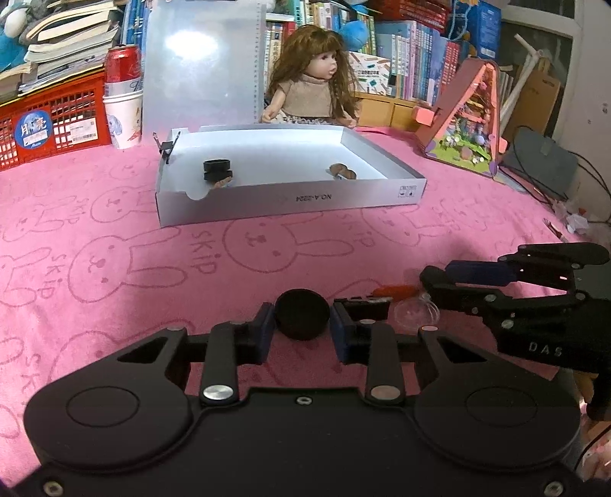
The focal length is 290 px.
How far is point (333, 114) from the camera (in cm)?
50.2
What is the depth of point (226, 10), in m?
0.383
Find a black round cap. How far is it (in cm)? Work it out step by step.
Location: (302, 313)
Edge pixels: (302, 289), (302, 340)
Size in pixels = 340 - 289 = 51 px
True size ≈ 3.0 cm
Depth = focal length × true size / size in pixels = 290 × 3.0 / 51 = 17.1 cm
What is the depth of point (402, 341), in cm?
9.3
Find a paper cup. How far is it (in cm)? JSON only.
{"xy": [124, 109], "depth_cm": 36.2}
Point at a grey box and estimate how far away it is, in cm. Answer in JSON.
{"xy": [281, 164], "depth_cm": 37.0}
